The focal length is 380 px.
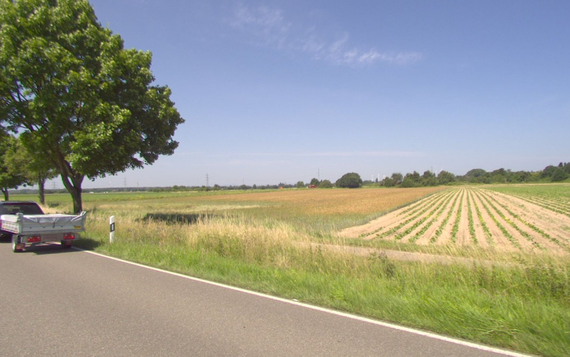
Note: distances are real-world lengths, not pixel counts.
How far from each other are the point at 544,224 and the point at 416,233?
9819 millimetres

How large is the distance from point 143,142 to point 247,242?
46.2 feet

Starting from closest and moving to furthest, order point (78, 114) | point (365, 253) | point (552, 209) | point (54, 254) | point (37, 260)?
point (37, 260) < point (54, 254) < point (365, 253) < point (78, 114) < point (552, 209)

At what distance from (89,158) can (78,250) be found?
349 inches

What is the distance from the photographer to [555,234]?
60.8ft

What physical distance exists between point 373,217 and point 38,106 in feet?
71.5

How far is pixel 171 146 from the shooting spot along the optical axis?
2316cm

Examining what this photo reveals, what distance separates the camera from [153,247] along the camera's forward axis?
36.8 ft

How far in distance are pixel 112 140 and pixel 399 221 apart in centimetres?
1964

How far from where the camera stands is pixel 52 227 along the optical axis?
9.16m

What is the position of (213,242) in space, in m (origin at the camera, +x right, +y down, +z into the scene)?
(-1.80, 1.58, 9.52)

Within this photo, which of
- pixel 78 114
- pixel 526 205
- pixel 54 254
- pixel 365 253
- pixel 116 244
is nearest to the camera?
pixel 54 254

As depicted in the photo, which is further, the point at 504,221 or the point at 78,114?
the point at 504,221

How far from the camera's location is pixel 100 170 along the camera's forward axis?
22305 millimetres

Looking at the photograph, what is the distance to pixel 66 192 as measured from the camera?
2221 cm

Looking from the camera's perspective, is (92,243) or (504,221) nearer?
(92,243)

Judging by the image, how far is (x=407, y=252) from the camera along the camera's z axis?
42.1 feet

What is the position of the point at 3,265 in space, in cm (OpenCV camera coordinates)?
(-640, 193, 862)

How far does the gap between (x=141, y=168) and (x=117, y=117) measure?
305 centimetres

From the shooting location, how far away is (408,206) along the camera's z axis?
44731 mm

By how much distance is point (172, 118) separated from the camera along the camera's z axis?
2262 centimetres

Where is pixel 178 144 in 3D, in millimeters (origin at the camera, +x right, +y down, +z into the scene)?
(-6524, -2015, 23214)

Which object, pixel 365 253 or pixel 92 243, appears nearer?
pixel 92 243
